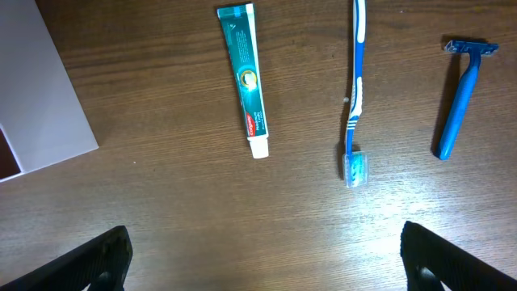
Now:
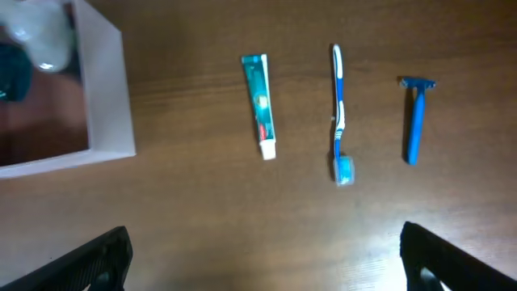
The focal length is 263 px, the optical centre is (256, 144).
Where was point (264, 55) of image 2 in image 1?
[250, 5]
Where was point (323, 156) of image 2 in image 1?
[331, 148]
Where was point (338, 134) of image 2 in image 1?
[351, 125]
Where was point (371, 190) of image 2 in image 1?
[387, 189]
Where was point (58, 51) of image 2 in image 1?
out of view
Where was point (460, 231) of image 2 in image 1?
[486, 232]
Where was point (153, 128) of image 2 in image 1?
[105, 115]
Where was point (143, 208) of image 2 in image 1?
[110, 213]
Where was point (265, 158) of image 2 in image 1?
[254, 156]
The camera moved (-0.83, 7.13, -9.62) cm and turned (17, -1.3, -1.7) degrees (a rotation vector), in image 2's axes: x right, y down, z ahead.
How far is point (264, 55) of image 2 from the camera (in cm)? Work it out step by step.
Same point in image 1: (250, 5)
Lens distortion: small
Corrected for the turn = (250, 5) rotated by (-17, 1.3, 1.7) degrees = (259, 94)
Disparity in y = 94 - 55 = 39 px
Pixels from centre = 94 - 144 = -50 px
Depth = (focal length × move down - pixels from centre × move ahead) / disparity = (263 × 7.13 - (-50) × (-9.62)) / 39 = (1875.19 - 481) / 39 = 1394.19 / 39 = 35.7 cm
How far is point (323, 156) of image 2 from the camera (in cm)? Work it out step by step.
Same point in image 1: (331, 148)
Lens distortion: small
Corrected for the turn = (331, 148) rotated by (-17, 1.3, 1.7) degrees = (340, 232)
Disparity in y = 232 - 156 = 76 px
Pixels from centre = 232 - 144 = 88 px
Depth = (focal length × move down - pixels from centre × move ahead) / disparity = (263 × 7.13 - 88 × (-9.62)) / 76 = (1875.19 - (-846.56)) / 76 = 2721.75 / 76 = 35.8 cm
